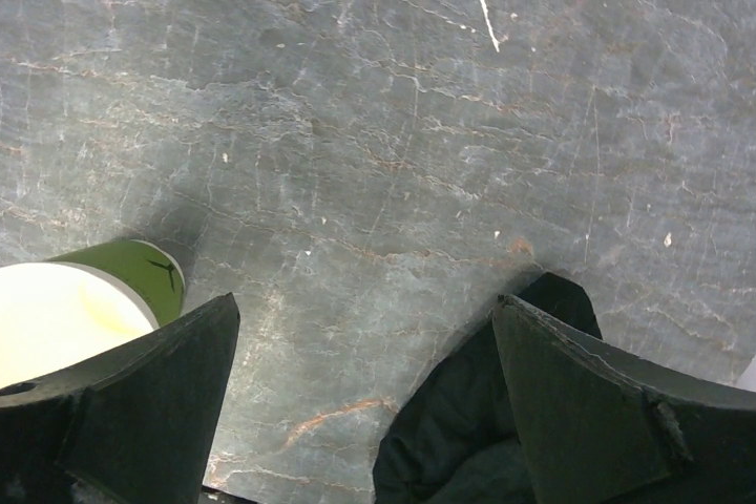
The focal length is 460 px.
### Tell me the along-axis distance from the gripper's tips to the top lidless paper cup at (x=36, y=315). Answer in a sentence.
The top lidless paper cup at (x=36, y=315) lies ahead of the gripper tips, along the gripper axis, by 25 mm.

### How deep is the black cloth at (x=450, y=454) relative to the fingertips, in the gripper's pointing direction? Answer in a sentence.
Moving straight along its axis, the tool tip reaches the level of the black cloth at (x=450, y=454) after 8 mm.

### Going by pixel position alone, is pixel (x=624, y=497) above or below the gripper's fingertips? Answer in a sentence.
In the frame, pixel (x=624, y=497) is below the gripper's fingertips.

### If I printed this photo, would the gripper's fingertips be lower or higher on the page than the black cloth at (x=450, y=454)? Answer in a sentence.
The gripper's fingertips are higher in the photo.

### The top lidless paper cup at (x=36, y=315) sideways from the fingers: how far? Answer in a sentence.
Measured sideways from the fingers, the position of the top lidless paper cup at (x=36, y=315) is 148 mm left.

